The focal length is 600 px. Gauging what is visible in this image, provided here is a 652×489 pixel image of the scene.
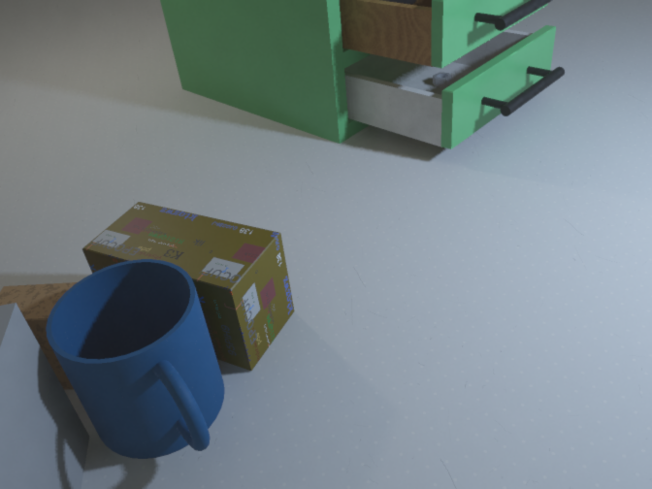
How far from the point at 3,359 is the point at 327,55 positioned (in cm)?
43.9

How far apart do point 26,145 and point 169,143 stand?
19.9 centimetres

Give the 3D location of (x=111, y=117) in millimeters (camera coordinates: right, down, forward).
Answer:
(-288, -170, 794)

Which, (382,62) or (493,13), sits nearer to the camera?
(493,13)

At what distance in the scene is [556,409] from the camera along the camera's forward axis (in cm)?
37.6

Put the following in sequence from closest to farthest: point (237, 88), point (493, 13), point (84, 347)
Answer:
point (84, 347) → point (493, 13) → point (237, 88)

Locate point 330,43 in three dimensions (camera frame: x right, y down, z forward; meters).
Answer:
(0.004, -0.201, 0.603)

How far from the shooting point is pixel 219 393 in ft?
1.295

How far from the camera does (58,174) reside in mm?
682

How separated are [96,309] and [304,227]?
21.6 cm

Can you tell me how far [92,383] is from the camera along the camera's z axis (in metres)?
0.330

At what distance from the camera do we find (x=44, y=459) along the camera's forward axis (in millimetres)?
316

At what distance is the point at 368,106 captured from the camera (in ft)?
2.134

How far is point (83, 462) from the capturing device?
371 mm

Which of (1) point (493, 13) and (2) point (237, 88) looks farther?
(2) point (237, 88)

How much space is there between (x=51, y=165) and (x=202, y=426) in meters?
0.498

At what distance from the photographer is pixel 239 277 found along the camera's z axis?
0.382 m

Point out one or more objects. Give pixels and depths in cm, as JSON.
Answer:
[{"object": "box", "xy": [217, 269], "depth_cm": 39.1}, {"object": "mug", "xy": [133, 380], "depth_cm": 32.9}, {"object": "nut", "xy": [441, 80], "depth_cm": 70.8}]
